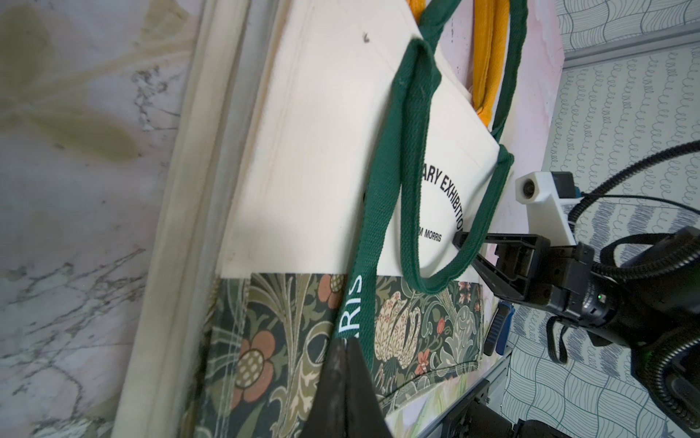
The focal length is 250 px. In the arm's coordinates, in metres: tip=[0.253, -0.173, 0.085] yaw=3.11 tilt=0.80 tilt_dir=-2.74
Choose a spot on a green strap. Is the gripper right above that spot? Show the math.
Green strap: pixel (399, 154)
Spot straight below the gripper: (293, 311)
Gap right in the image: about 0.077 m
Gap up in the image: about 0.073 m
Image right, in the arm's axes = (cos(yaw), sin(yaw)) = (cos(3.11), sin(3.11)) = (-1.000, 0.032)
Image up, in the arm's axes = (-sin(yaw), cos(yaw)) = (-0.032, -1.000)
Move = gap right * image right + gap up * image up = 0.077 * (-1.000, 0.032) + 0.073 * (-0.032, -1.000) = (-0.079, -0.071) m
New position = tip + move = (0.253, -0.173) + (-0.079, -0.071) = (0.174, -0.244) m
Distance to move = sqrt((-0.079)^2 + (-0.071)^2) = 0.106 m
Lined up (within 0.02 m)? 0.106 >= 0.02, so no
